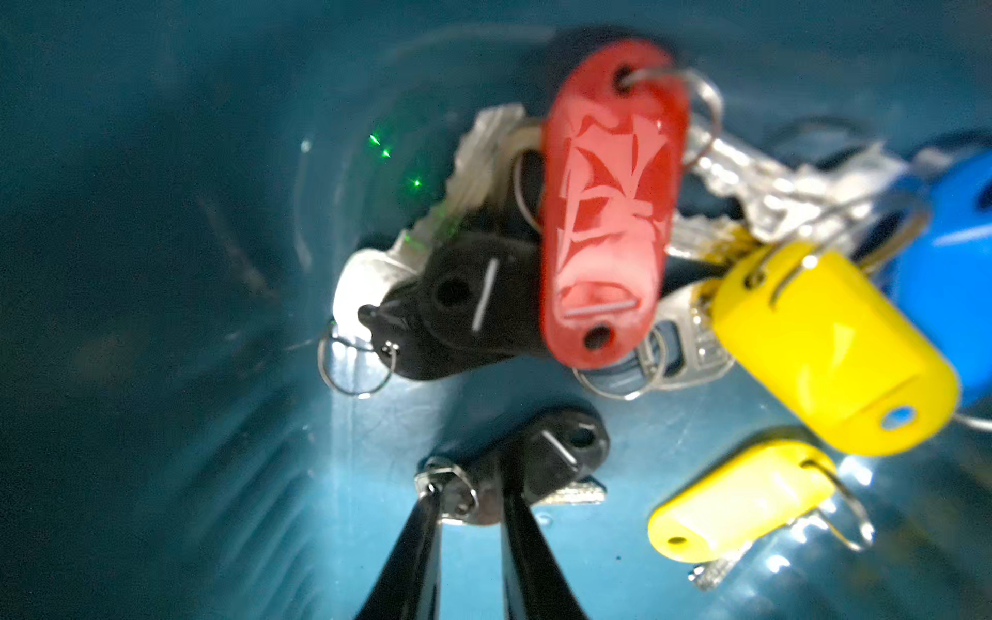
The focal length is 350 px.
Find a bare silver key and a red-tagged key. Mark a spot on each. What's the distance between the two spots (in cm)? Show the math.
Bare silver key: pixel (377, 269), depth ≈ 7.0 cm
Red-tagged key: pixel (615, 134), depth ≈ 5.1 cm
Gap in the image plane ≈ 4.4 cm
Depth gap = 7.0 − 5.1 = 1.9 cm
Total distance = √(gap in the image plane² + depth gap²) = √(4.4² + 1.9²) = 4.8 cm
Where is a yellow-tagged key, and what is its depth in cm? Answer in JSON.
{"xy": [807, 326], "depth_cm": 6.0}
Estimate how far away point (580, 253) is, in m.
0.055
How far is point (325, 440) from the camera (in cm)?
9.5
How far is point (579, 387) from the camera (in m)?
0.081
